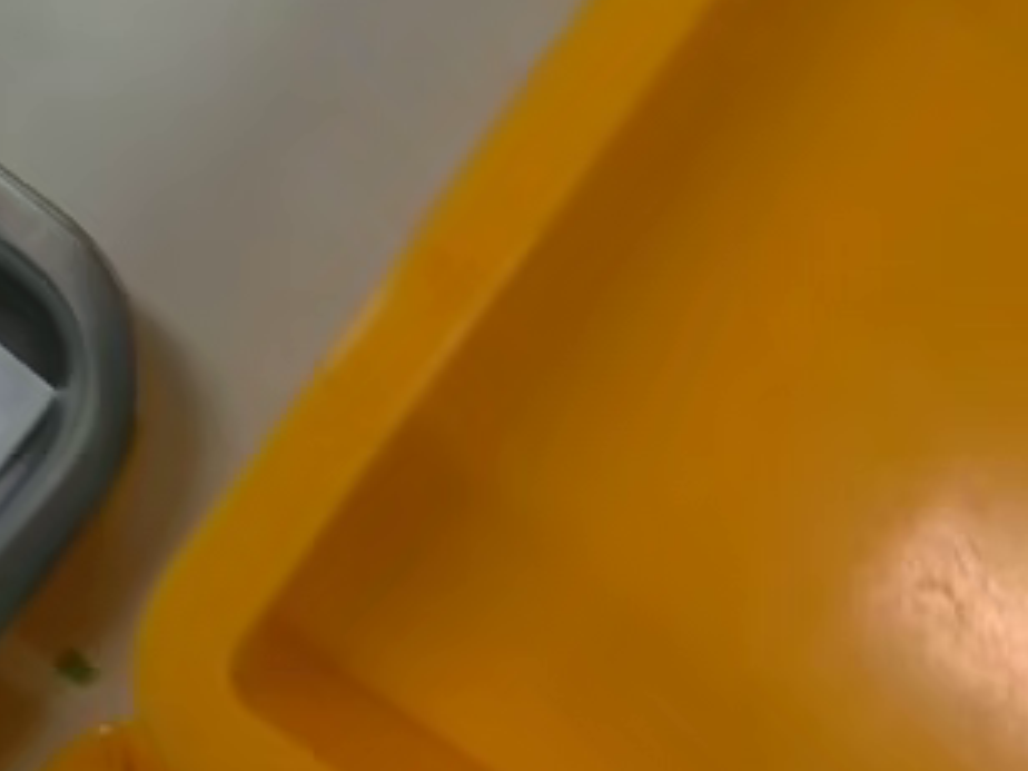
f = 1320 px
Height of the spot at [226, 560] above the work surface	6.7 centimetres
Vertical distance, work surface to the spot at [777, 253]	0.0 centimetres
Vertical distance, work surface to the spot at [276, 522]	6.7 centimetres
